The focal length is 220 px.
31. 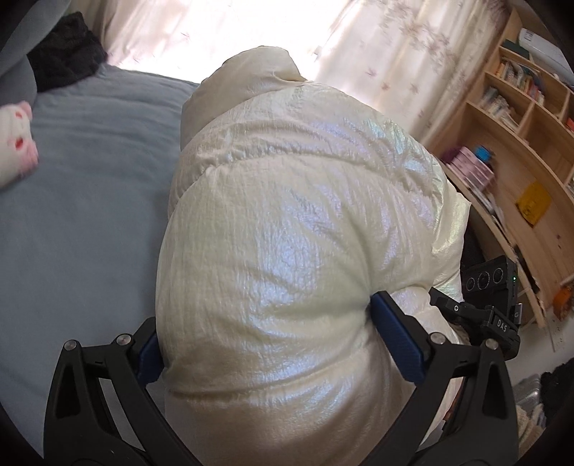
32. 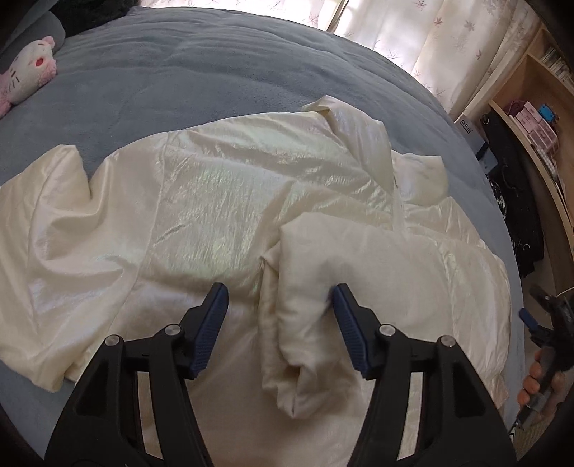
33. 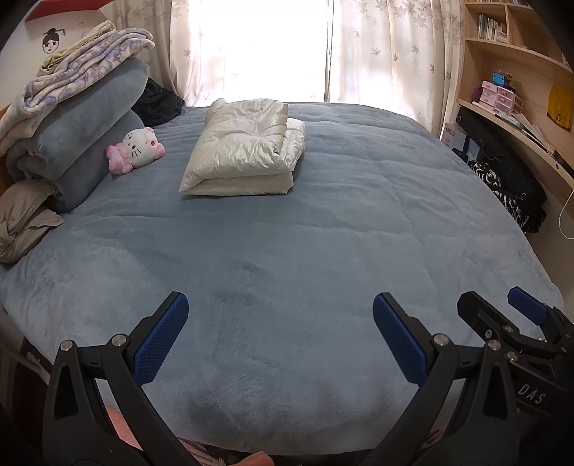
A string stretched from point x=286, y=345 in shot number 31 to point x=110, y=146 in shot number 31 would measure 0.388 meters.
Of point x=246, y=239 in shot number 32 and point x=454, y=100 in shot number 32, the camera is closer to point x=246, y=239 in shot number 32.
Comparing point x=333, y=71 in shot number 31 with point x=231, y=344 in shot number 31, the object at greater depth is point x=333, y=71 in shot number 31.
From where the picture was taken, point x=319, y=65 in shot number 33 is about 1.425 meters away.
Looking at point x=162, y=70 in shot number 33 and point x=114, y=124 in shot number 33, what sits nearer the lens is point x=114, y=124 in shot number 33.
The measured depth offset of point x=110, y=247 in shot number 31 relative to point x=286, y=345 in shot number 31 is 0.115 meters.
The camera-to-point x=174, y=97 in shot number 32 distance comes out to 0.241 meters.
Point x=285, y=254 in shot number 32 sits 0.150 meters from the camera.
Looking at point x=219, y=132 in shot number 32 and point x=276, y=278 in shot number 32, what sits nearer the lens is point x=276, y=278 in shot number 32.
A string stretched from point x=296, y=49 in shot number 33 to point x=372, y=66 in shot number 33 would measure 0.643 meters.
